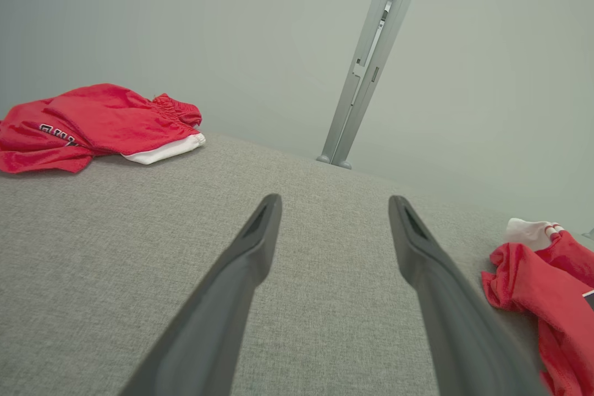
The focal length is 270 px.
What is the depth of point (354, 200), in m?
0.354
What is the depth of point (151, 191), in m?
0.257
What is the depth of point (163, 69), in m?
0.632
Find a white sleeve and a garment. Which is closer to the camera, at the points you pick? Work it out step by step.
White sleeve: at (186, 144), depth ≈ 32.2 cm
Garment: at (100, 120), depth ≈ 27.8 cm
Compare the depths: 27.8 < 32.2
Closer to the camera: garment
